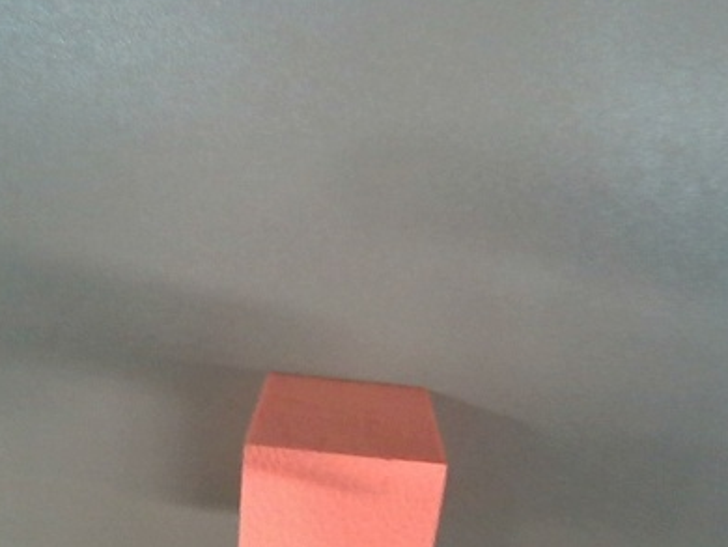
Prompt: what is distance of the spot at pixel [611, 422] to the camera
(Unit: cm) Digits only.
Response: 27.0

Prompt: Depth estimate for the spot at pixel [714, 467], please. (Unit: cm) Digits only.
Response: 27.3

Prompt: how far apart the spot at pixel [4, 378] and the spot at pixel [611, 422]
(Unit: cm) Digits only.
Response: 23.0

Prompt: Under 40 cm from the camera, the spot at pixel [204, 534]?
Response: Yes.

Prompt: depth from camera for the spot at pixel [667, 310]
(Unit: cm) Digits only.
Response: 26.0

